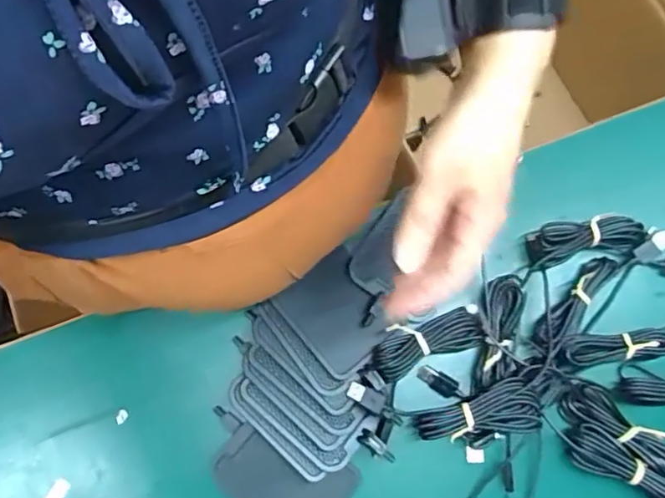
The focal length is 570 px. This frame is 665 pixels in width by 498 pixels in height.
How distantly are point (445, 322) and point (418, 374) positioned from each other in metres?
0.049

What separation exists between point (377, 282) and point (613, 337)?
188 millimetres

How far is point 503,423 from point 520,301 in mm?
95

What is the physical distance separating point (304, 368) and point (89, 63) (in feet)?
1.073

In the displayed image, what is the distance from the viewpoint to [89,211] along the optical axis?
28.1 cm

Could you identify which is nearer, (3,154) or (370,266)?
(3,154)

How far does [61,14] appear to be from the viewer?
0.147m

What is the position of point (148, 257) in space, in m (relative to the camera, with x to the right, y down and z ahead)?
(-0.104, 0.005, 0.320)

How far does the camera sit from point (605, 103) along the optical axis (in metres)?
0.891

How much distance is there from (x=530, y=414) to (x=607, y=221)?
0.566ft

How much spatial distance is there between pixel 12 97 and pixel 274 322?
32.0cm

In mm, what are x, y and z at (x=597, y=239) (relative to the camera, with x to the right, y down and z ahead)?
(213, -7, 477)

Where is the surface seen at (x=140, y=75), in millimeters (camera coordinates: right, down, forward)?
(-57, -51, 168)

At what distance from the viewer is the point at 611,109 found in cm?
88.2

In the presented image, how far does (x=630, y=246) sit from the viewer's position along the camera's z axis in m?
0.479

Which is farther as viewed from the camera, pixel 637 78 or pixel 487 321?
pixel 637 78

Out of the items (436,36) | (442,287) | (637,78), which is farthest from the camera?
(637,78)

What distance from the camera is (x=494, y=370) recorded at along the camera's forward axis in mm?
460

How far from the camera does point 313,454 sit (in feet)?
1.432

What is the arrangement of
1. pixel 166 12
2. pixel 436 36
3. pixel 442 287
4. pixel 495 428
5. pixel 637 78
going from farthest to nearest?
pixel 637 78
pixel 495 428
pixel 442 287
pixel 436 36
pixel 166 12

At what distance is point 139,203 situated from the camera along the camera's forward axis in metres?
0.281

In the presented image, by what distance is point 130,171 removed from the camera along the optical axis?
0.259 m

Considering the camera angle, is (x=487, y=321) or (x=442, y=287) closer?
(x=442, y=287)
